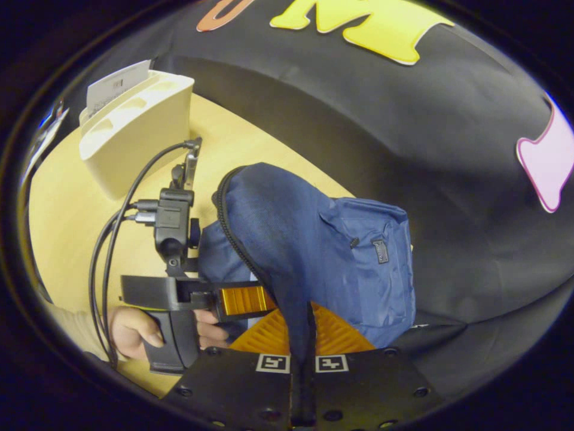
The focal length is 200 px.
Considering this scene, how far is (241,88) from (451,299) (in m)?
0.814

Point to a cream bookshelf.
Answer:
(129, 131)

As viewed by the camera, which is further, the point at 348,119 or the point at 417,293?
the point at 417,293

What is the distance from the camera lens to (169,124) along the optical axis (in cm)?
24.5

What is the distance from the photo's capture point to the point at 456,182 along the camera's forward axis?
0.232 meters

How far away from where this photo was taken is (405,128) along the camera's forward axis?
9.53 inches

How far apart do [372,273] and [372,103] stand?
0.307 m

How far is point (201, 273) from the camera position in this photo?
0.227 m

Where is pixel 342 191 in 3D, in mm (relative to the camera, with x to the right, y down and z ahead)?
(124, -64, 425)

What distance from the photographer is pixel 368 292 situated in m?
0.244

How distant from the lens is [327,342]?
0.259 feet

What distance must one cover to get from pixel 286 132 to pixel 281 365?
1.495 feet

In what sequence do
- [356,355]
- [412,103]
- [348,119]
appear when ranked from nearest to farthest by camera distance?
[356,355] < [412,103] < [348,119]

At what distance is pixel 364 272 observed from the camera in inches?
10.21

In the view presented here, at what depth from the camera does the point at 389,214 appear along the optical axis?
28.8 centimetres

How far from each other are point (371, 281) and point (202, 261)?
23.8 centimetres

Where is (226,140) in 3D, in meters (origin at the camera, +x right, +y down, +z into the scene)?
(-0.138, -0.194, 0.404)

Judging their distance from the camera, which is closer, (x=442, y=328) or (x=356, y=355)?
(x=356, y=355)
